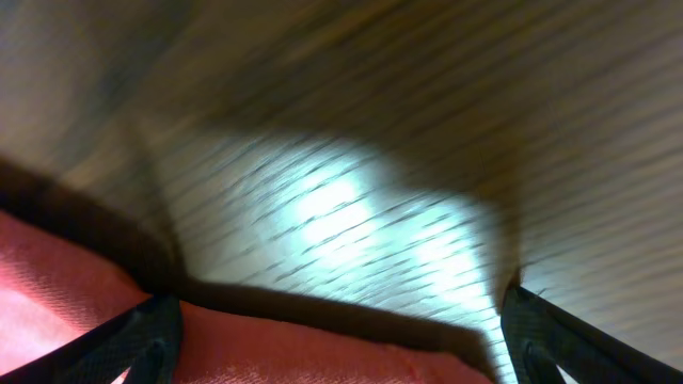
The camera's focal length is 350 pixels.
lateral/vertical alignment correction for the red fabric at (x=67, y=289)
6.9cm to the left, then 1.1cm up
